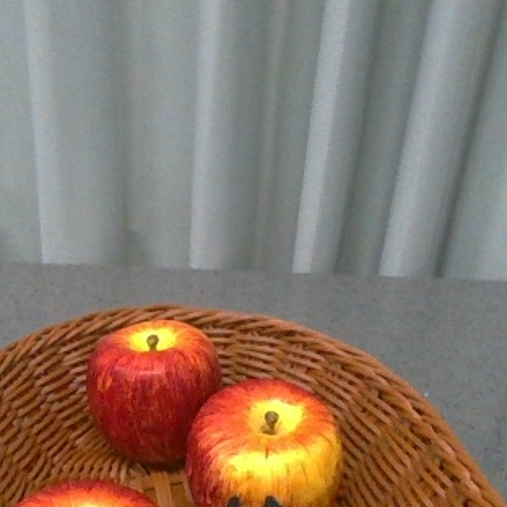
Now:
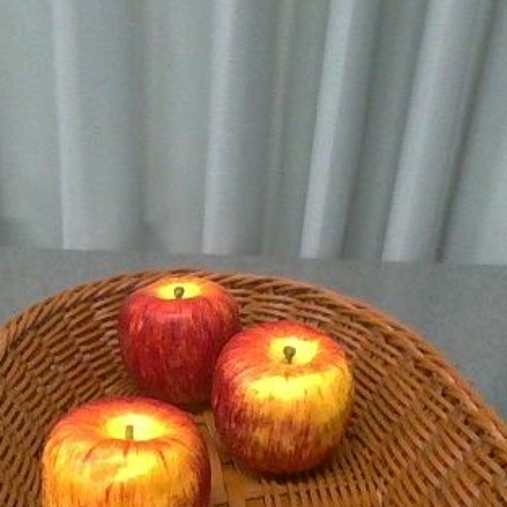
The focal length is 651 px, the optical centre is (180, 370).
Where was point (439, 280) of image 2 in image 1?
[439, 298]
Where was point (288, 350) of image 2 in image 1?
[270, 415]
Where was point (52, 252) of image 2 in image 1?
[30, 267]
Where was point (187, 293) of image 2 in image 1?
[162, 343]
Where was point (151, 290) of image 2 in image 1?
[123, 337]
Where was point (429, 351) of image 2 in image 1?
[426, 412]
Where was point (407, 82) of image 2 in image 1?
[407, 86]
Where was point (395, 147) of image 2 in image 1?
[394, 155]
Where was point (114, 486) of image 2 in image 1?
out of view
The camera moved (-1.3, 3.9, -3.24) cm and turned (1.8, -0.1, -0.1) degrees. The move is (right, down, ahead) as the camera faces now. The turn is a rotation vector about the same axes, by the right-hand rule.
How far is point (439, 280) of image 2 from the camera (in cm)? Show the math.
Same point in image 1: (439, 298)
Lens distortion: small
Corrected for the turn = (439, 298) rotated by (-1.8, 0.1, 0.1) degrees = (440, 319)
Parallax in y = 319 - 280 = 39 px
Pixels from centre = 319 - 370 = -51 px
Depth = (focal length * move down - pixels from centre * move ahead) / parallax = (651 * 3.9 - (-51) * (-3.24)) / 39 = (2538.9 - 165.24) / 39 = 2373.66 / 39 = 60.9 cm
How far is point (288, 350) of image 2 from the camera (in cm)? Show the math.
Same point in image 1: (270, 415)
Lens distortion: small
Corrected for the turn = (270, 415) rotated by (-1.8, 0.1, 0.1) degrees = (271, 436)
Parallax in y = 436 - 350 = 86 px
Pixels from centre = 436 - 370 = 66 px
Depth = (focal length * move down - pixels from centre * move ahead) / parallax = (651 * 3.9 - 66 * (-3.24)) / 86 = (2538.9 - (-213.84)) / 86 = 2752.74 / 86 = 32.0 cm
